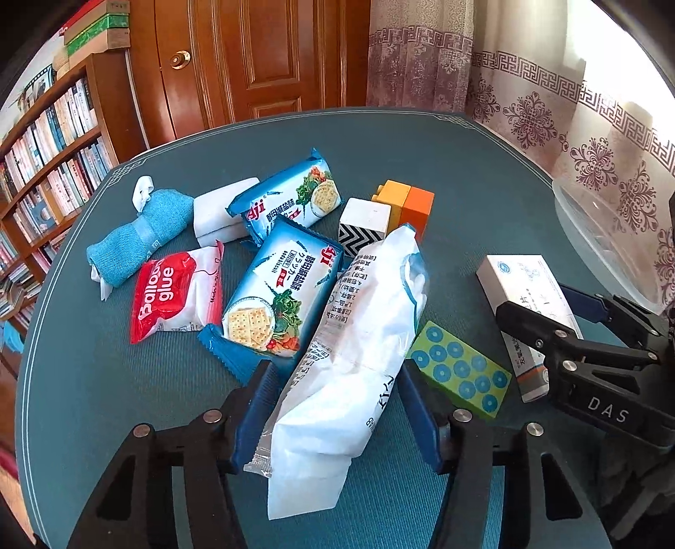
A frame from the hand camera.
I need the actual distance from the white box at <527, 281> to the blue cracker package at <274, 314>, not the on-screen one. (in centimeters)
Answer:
~16 centimetres.
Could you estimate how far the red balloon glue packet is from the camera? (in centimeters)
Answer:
~13 centimetres.
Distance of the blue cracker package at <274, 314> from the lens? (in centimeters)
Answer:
~13 centimetres.
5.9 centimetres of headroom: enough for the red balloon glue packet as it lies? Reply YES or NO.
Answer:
YES.
